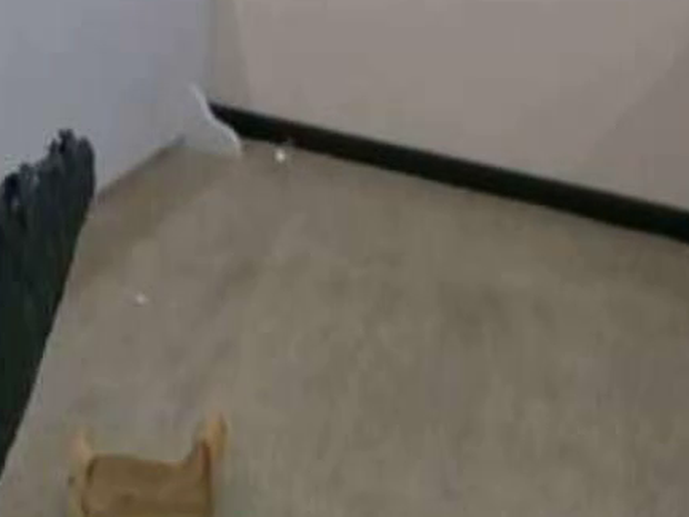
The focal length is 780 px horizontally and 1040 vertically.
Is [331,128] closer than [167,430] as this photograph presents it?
No

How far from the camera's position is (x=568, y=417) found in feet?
3.52

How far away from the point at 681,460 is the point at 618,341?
251 millimetres

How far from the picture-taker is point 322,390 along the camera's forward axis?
106.2 cm

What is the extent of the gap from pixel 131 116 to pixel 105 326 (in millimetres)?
494

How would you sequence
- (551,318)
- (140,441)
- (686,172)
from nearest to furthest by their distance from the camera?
1. (140,441)
2. (551,318)
3. (686,172)

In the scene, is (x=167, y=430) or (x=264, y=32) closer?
(x=167, y=430)

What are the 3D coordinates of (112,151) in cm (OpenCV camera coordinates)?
(-44.0, -15.5, 146.7)

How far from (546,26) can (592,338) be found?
0.56 m

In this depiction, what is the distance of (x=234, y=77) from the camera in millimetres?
1818

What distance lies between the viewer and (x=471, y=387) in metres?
1.10

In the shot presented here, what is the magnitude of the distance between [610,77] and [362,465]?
37.01 inches

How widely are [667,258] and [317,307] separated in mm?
750

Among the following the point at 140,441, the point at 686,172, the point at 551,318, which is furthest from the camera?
the point at 686,172

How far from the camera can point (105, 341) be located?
3.578 ft

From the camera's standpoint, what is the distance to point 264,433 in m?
0.97

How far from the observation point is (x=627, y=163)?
1.61 meters

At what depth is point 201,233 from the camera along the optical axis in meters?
1.40

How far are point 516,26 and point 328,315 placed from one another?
2.269 ft

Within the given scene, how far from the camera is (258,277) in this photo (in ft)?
4.25

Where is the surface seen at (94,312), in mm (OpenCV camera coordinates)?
(-365, 57, 1146)

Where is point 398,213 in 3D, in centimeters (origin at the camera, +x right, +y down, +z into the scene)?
(11.1, -7.2, 156.8)

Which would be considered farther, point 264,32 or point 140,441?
point 264,32
